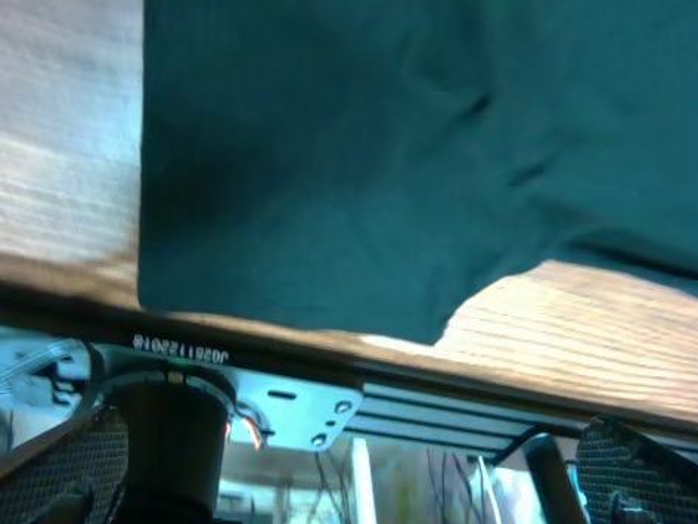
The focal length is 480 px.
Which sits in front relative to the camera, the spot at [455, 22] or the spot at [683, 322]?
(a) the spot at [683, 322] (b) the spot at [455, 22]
(b)

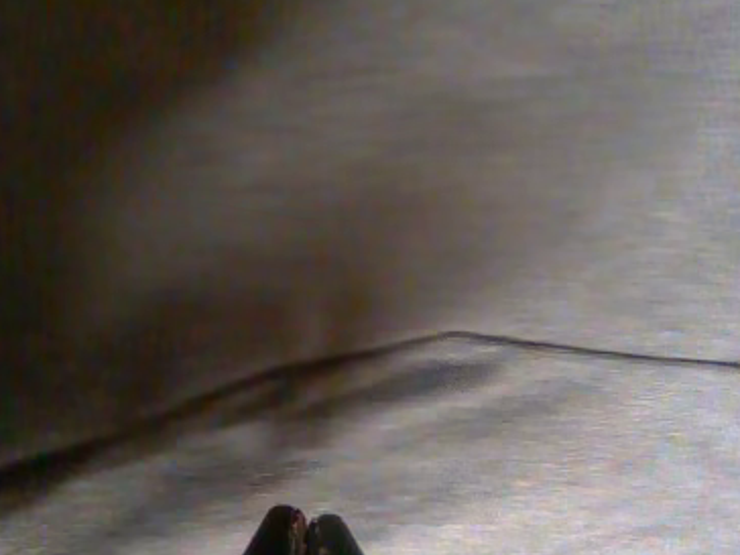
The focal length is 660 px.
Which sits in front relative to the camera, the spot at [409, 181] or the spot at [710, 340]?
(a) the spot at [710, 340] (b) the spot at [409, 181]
(b)

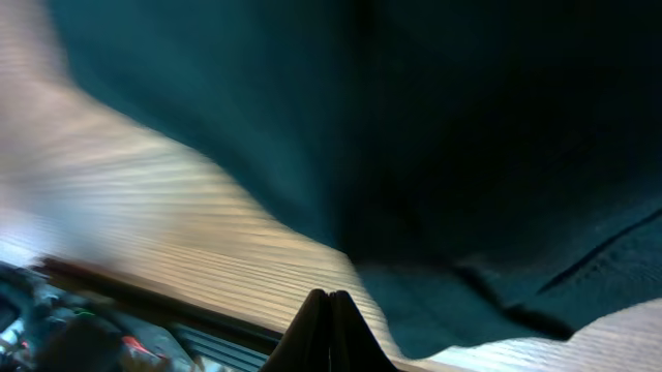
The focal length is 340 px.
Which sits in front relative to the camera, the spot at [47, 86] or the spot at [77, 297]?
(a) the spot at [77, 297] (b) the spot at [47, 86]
(b)

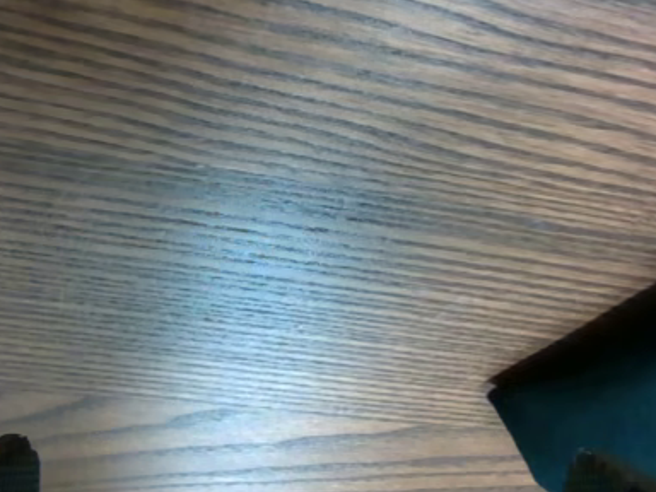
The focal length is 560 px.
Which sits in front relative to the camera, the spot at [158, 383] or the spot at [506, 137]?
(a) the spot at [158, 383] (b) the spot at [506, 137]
(b)

